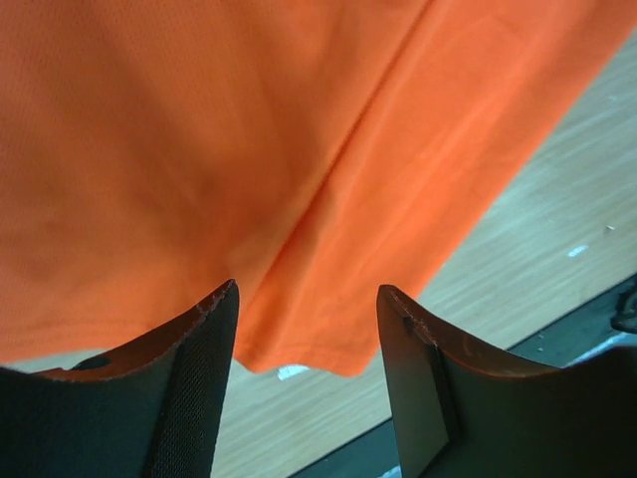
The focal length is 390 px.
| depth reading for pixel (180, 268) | 16.8 centimeters |
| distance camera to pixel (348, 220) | 18.5 centimeters |
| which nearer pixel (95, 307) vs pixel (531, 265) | Pixel (95, 307) |
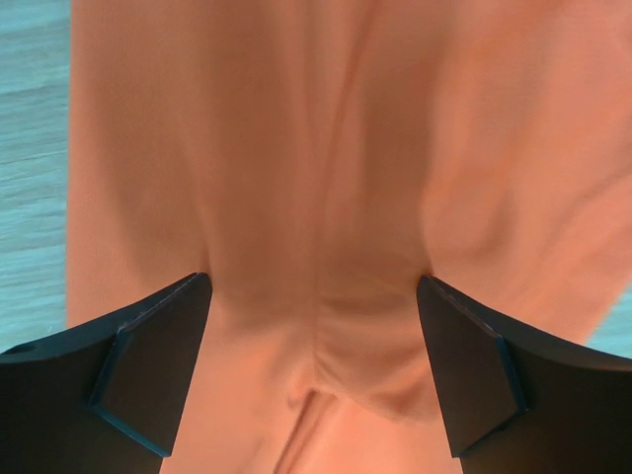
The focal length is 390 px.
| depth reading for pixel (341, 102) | 12.6 centimeters |
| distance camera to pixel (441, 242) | 14.6 centimeters |
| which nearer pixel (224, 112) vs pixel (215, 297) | Pixel (224, 112) |
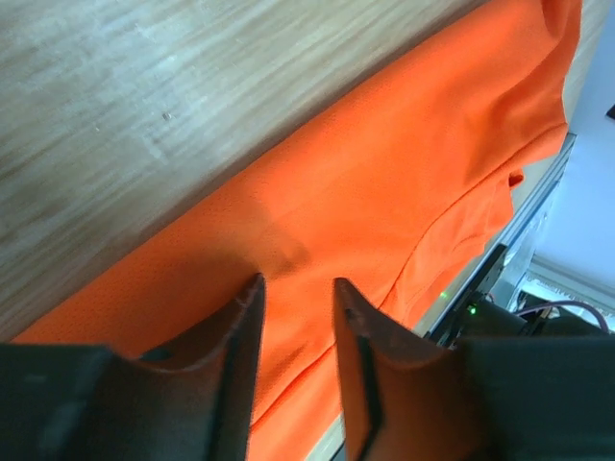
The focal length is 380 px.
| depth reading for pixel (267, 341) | 16.0 centimeters |
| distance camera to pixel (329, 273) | 17.2 centimeters |
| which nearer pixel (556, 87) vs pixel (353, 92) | Pixel (353, 92) |
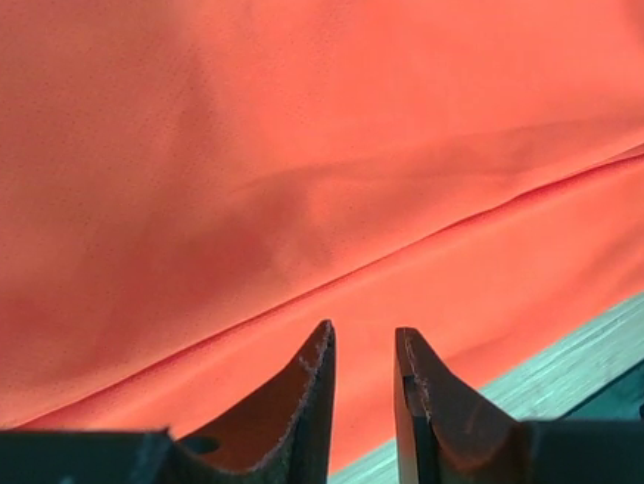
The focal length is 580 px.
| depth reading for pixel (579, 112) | 21.4 centimeters |
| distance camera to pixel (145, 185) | 15.5 centimeters |
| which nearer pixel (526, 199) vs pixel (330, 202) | Pixel (330, 202) |
